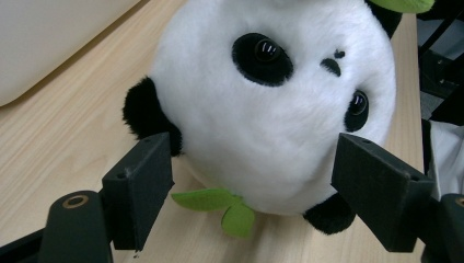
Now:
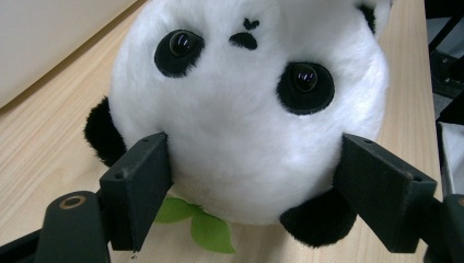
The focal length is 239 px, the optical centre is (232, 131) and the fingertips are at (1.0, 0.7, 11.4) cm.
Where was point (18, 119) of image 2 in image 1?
[30, 111]
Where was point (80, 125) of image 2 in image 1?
[89, 117]
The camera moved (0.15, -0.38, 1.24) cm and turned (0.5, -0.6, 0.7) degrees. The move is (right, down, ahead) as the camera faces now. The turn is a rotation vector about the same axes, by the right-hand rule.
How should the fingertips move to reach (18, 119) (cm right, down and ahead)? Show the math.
Match in image 1: (30, 111)
Lens distortion: small
With the camera's turn undone = (30, 111) rotated by (-0.5, 0.6, -0.7) degrees = (34, 116)
Parallax in x = 34 − 18 = 16 px
Pixels from centre = 34 − 232 = -198 px
Depth = (focal length × move right − pixels from centre × move ahead) / parallax = (239 × 0.15 − (-198) × 1.24) / 16 = (35.85 − (-245.52)) / 16 = 281.37 / 16 = 17.6 cm
Right of the camera ≈ -16.0 cm
Down from the camera ≈ -0.9 cm
Offset = (right, down, depth) − fingertips = (-16.0, -0.9, 17.6) − (1.0, 0.7, 11.4) = (-17.0, -1.6, 6.2) cm
Between the fingers? no
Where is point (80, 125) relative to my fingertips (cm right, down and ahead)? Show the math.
Match in image 1: (89, 117)
Lens distortion: small
With the camera's turn undone = (89, 117) rotated by (-0.5, 0.6, -0.7) degrees = (92, 121)
Parallax in x = 92 − 80 = 12 px
Pixels from centre = 92 − 232 = -140 px
Depth = (focal length × move right − pixels from centre × move ahead) / parallax = (239 × 0.15 − (-140) × 1.24) / 12 = (35.85 − (-173.6)) / 12 = 209.45 / 12 = 17.5 cm
Right of the camera = (x − centre x) × depth / focal length = (80 − 232) × 17.5 / 239 = -11.1 cm
Down from the camera = (y − centre y) × depth / focal length = (125 − 131) × 17.5 / 239 = -0.4 cm
Offset = (right, down, depth) − fingertips = (-11.1, -0.4, 17.5) − (1.0, 0.7, 11.4) = (-12.1, -1.1, 6.1) cm
Between the fingers? no
